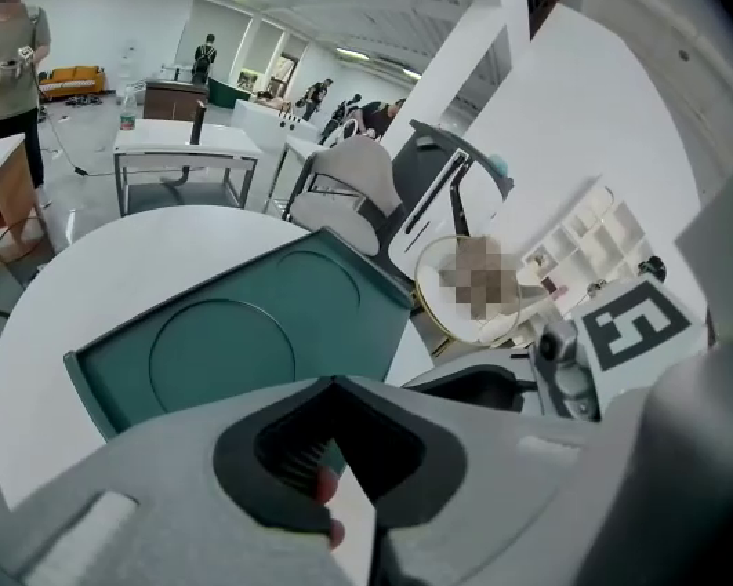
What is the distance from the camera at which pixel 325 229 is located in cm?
22.7

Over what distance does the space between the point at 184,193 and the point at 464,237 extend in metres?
1.617

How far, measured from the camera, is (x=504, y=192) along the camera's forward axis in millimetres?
1005

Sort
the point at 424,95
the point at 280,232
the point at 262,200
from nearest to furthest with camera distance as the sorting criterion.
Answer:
the point at 280,232, the point at 424,95, the point at 262,200

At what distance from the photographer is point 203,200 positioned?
35.16 inches

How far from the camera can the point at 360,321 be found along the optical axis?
0.597 feet

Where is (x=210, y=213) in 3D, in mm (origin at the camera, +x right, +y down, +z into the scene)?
(-230, -117, 243)

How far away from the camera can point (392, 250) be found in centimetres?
131.3

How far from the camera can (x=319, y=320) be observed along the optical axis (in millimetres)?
157

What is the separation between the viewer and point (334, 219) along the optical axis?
0.891m

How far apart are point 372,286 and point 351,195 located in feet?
5.525

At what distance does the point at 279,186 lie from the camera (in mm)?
2080

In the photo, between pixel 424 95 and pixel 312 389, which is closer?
pixel 312 389

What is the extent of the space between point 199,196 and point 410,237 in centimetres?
129.4

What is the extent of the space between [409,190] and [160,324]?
1.288 meters

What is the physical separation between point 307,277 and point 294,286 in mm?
17

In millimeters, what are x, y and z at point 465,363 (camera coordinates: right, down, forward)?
(80, 57, 161)

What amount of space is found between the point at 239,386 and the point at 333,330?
79mm

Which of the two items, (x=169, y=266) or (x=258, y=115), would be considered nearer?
(x=169, y=266)

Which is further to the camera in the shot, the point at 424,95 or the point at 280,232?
the point at 424,95

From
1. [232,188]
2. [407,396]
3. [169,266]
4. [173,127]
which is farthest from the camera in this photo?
[232,188]

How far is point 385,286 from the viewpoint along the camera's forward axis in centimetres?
23.4

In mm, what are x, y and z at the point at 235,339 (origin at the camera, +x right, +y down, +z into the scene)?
(-77, 30, 109)
